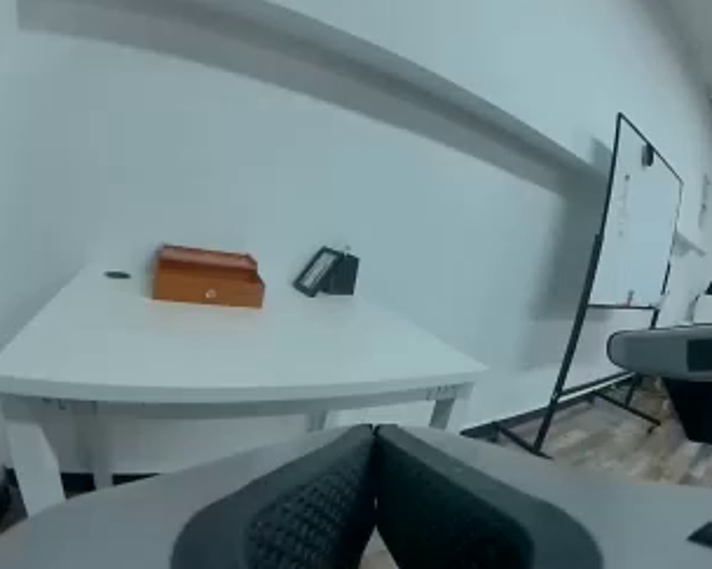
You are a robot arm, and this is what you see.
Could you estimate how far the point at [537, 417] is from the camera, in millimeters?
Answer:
It's roughly 2166 millimeters from the lens.
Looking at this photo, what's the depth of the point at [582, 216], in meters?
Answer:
It's about 1.824 meters away.
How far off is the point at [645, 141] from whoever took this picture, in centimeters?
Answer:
It's 146.3 centimeters away.
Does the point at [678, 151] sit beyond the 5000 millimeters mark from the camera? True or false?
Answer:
False.
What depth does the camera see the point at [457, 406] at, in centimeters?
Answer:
I'd estimate 72.9 centimeters.
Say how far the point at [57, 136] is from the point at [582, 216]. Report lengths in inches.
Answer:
Straight line: 93.7 inches.
